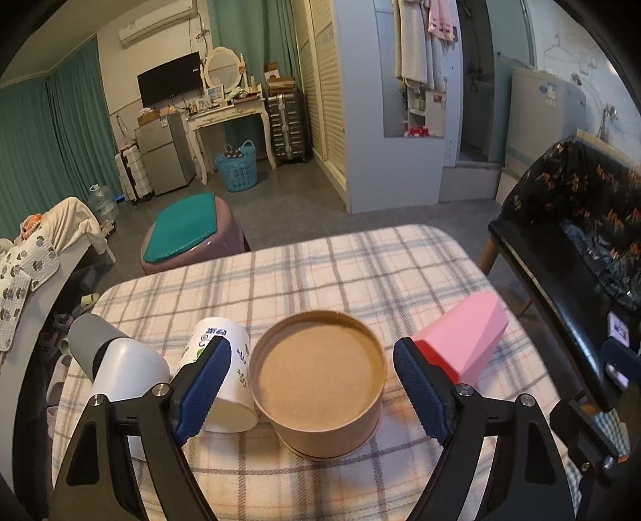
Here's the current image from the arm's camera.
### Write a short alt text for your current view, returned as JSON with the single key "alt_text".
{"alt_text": "Wrist camera view of several cups and a round brown tub on a checked cloth in a lived-in room, with gripper fingers in the foreground."}

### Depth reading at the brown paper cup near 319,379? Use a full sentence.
The brown paper cup near 319,379 lies at roughly 11.7 centimeters from the camera.

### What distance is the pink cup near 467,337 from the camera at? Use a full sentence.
The distance between the lens and the pink cup near 467,337 is 14.4 centimeters.

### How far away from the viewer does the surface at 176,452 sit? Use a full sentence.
Relative to the camera, the surface at 176,452 sits at a depth of 4.2 centimeters.

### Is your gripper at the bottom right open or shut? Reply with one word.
Open

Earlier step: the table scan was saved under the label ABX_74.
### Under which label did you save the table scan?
I saved the table scan under the label ABX_74.

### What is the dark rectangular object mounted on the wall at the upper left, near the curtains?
A flat-screen TV

